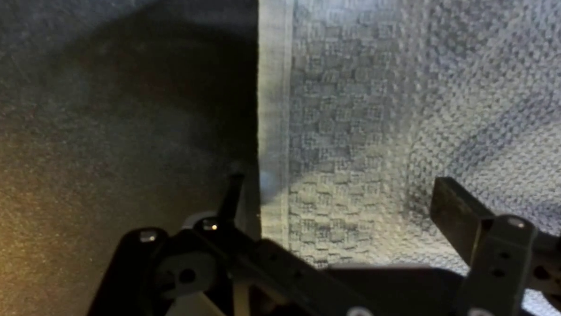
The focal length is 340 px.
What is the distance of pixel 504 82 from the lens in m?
0.150

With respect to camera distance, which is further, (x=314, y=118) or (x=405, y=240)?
(x=405, y=240)

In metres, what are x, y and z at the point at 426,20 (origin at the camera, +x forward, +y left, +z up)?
(0.136, -0.057, 0.054)

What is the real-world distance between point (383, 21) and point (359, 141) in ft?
0.159

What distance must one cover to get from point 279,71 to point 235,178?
0.050 meters

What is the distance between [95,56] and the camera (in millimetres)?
126

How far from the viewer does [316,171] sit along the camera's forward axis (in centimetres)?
15.0

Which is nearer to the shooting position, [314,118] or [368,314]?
[368,314]

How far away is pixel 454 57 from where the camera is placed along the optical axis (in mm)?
143

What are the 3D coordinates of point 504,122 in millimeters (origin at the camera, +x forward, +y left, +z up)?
(157, -102, 16)

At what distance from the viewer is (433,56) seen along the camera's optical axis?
14.1cm

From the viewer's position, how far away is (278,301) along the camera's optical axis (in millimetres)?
82

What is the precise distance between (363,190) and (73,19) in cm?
13.3

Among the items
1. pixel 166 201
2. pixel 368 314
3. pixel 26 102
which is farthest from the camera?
pixel 166 201

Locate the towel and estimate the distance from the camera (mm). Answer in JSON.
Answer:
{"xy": [346, 130], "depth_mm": 146}

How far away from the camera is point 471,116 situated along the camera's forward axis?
154mm

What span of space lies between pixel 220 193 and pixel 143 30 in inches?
2.86

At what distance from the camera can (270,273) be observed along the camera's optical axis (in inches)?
3.34
